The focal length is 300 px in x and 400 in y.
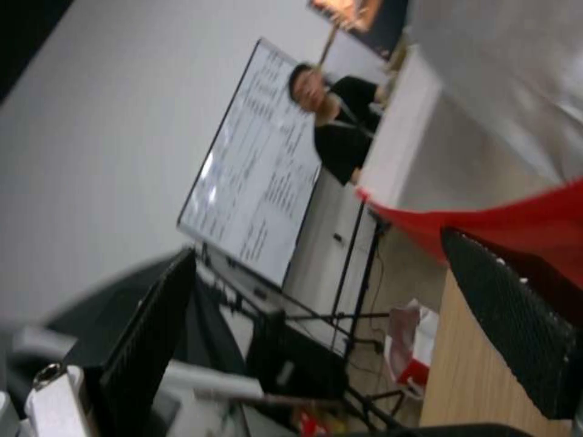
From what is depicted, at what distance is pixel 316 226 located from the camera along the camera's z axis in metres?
2.651

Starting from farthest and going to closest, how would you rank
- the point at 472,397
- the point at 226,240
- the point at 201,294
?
1. the point at 226,240
2. the point at 201,294
3. the point at 472,397

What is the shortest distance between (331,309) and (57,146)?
2.448 meters

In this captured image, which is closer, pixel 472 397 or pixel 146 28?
pixel 472 397

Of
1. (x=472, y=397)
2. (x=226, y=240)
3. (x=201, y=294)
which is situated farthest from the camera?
(x=226, y=240)

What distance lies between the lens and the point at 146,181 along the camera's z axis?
2361 mm

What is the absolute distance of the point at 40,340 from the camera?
0.848 metres

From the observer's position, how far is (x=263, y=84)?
2511mm

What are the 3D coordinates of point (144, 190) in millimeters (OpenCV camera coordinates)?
(-1190, -203, 2349)

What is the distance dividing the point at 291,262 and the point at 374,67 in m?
1.586

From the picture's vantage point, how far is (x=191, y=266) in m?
0.113

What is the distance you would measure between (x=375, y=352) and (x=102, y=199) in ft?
7.478

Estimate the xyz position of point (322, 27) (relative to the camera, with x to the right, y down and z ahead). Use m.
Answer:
(0.284, -1.401, 2.777)

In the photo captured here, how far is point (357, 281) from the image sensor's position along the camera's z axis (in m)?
2.664

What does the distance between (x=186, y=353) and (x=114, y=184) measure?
72.38 inches

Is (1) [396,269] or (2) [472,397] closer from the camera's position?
(2) [472,397]

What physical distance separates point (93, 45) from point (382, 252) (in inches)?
111.36

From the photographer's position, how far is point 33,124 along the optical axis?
2.310 meters

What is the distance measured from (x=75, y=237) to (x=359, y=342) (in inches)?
91.57

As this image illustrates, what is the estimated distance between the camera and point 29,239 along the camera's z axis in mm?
2190

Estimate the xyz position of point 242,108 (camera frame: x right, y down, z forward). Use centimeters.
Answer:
(-42.0, -71.9, 243.9)

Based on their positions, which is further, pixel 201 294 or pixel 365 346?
pixel 365 346

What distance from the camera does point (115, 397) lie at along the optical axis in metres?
0.070
